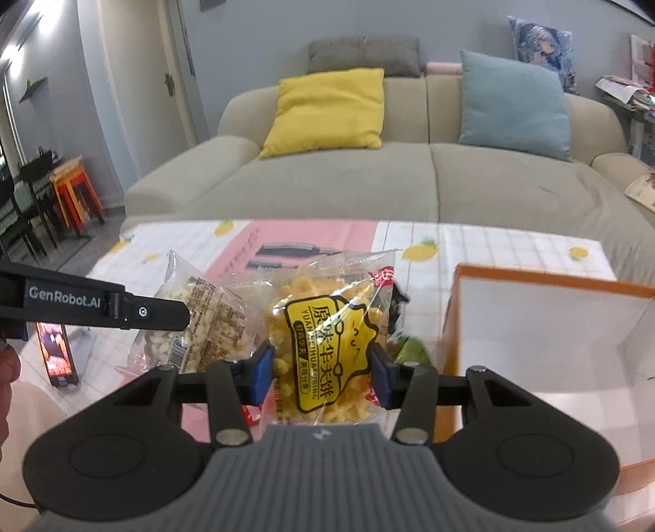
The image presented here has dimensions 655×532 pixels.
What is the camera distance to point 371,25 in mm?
1023

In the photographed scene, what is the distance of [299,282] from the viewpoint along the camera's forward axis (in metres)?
0.143

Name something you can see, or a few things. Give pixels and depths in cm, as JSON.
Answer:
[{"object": "orange-rimmed cardboard box", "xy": [532, 282], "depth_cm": 26.6}]

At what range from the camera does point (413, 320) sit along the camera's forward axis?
15.39 inches

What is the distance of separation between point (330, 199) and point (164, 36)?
2943 millimetres

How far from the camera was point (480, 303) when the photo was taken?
303 mm

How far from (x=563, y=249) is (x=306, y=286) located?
567 mm

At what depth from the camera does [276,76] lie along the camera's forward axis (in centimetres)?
128.8

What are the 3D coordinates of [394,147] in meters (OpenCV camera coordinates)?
(0.240, -0.433, 0.952)

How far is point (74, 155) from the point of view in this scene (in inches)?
77.78

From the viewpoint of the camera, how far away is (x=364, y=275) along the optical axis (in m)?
0.154

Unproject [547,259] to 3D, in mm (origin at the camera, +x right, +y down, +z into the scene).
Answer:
(399, -31, 442)

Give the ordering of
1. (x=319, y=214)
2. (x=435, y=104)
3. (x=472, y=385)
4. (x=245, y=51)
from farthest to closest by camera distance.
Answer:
1. (x=245, y=51)
2. (x=435, y=104)
3. (x=319, y=214)
4. (x=472, y=385)

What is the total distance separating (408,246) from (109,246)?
2083 mm

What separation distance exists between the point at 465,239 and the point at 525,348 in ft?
0.861

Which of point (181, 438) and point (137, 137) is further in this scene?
point (137, 137)

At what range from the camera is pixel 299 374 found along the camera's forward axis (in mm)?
123

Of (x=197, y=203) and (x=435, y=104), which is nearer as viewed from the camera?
(x=197, y=203)
